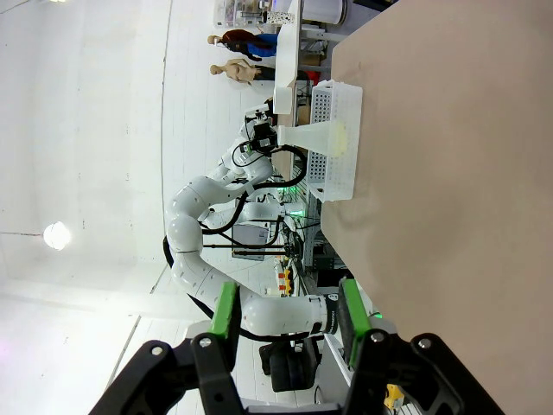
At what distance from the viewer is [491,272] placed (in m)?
0.286

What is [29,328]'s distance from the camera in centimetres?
243.8

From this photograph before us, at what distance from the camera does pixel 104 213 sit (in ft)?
12.791

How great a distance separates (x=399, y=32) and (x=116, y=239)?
4.414 m

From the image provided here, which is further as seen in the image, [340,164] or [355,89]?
[340,164]

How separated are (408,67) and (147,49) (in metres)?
3.958

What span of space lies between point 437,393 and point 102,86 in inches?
174.47

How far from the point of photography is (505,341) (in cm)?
24.8

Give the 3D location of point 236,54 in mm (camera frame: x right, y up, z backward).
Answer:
(-537, 2019, -3646)

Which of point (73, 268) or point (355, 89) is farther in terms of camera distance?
point (73, 268)

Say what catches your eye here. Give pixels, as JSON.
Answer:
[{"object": "distant flask", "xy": [316, 135]}]

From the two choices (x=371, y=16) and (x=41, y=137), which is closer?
(x=371, y=16)

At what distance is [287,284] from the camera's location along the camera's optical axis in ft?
6.706

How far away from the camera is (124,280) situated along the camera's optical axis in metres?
3.749

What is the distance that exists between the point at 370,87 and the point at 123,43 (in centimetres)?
398.1

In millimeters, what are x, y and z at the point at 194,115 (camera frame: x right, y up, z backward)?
(-1068, 1241, -3785)

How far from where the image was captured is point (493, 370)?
0.837 feet

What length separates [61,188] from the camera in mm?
3673
